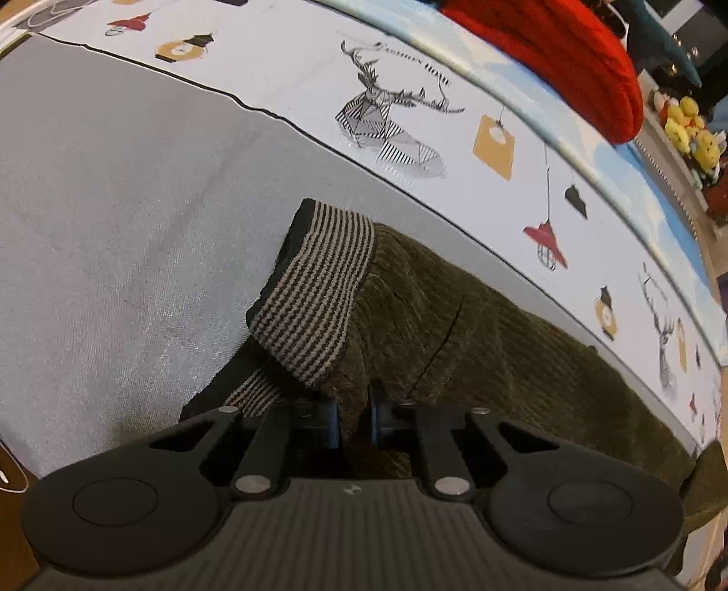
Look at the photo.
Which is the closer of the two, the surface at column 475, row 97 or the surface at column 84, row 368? surface at column 84, row 368
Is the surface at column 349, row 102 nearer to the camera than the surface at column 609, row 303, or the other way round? surface at column 349, row 102
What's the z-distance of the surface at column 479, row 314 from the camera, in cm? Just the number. 19.0
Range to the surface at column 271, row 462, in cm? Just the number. 6.8
